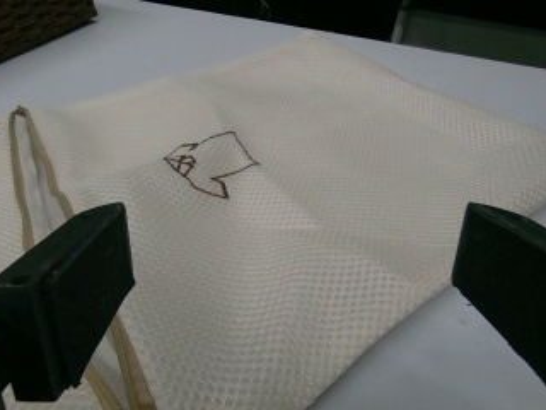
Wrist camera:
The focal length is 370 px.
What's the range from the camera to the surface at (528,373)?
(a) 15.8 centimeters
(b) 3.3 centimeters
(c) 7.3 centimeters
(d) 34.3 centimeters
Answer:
(a)
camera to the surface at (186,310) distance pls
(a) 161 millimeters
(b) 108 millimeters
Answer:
(a)
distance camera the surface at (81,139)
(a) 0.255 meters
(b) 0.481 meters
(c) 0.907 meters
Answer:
(a)
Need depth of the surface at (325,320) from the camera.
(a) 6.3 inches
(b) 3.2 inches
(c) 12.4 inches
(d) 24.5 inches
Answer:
(a)
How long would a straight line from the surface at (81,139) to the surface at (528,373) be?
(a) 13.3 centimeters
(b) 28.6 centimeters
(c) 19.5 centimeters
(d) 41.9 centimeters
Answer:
(b)
